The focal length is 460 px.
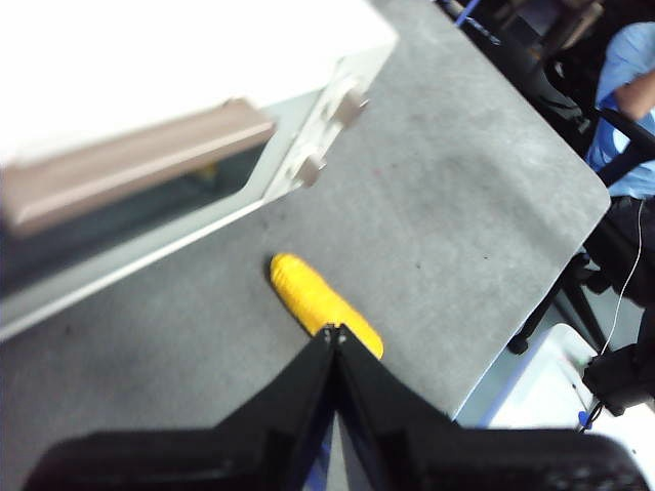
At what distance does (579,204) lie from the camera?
760 millimetres

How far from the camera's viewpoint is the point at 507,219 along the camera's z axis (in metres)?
0.651

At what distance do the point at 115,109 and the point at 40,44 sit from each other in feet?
0.137

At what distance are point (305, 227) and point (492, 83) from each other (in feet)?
1.819

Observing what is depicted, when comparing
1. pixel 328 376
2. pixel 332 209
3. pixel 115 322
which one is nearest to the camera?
pixel 328 376

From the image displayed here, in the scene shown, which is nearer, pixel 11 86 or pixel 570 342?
pixel 11 86

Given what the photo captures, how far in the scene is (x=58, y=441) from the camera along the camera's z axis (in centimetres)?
30.5

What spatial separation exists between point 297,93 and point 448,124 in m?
0.460

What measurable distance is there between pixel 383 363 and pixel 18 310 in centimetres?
29.6

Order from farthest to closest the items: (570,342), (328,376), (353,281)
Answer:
(570,342), (353,281), (328,376)

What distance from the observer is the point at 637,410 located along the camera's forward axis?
54.6 centimetres

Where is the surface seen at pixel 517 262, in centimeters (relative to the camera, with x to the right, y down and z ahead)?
(25.0, 2.3, 61.1)

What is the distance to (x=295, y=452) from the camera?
0.073 m

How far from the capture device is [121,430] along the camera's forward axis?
32.3cm

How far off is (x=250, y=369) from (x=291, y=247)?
0.435 feet

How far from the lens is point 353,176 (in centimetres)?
55.9

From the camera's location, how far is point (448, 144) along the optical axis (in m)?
0.686

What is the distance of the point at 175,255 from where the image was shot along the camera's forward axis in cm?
40.8

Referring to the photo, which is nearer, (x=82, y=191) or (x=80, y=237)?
(x=82, y=191)

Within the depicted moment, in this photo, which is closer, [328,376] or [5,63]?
[328,376]

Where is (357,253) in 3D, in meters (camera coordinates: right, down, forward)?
(0.032, 0.009, 0.499)

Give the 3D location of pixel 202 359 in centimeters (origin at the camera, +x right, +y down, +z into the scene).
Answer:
(-9.9, 9.0, 37.1)

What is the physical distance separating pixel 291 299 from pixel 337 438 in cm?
12.1
